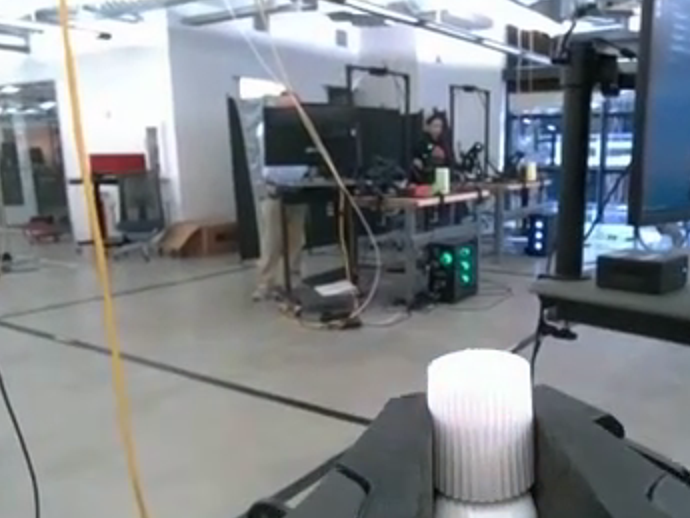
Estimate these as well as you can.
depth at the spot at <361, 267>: 5.4 meters
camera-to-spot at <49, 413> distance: 3.2 meters
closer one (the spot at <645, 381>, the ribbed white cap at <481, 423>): the ribbed white cap at <481, 423>
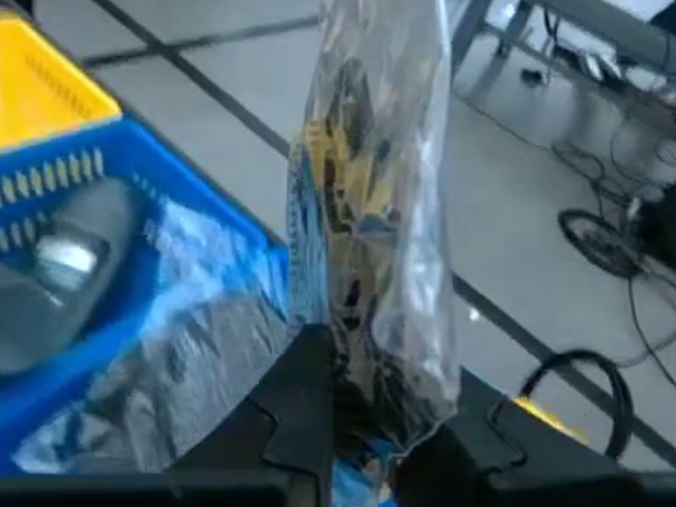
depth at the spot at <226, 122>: 2.0 meters
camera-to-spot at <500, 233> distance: 2.0 meters
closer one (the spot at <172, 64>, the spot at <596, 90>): the spot at <172, 64>
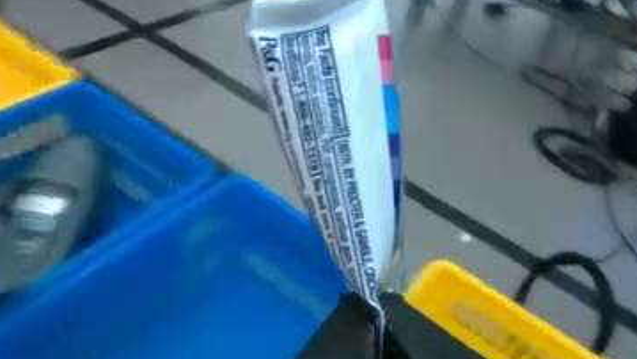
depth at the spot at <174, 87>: 2.0 meters
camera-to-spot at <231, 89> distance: 2.0 meters
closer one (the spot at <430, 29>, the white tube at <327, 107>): the white tube at <327, 107>
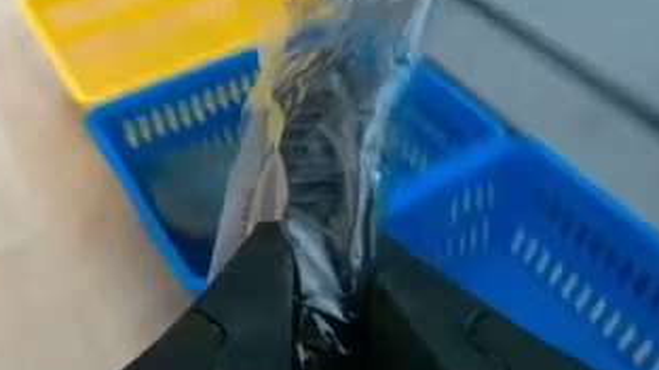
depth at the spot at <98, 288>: 0.3 meters
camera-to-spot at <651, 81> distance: 1.8 meters
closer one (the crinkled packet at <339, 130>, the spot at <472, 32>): the crinkled packet at <339, 130>
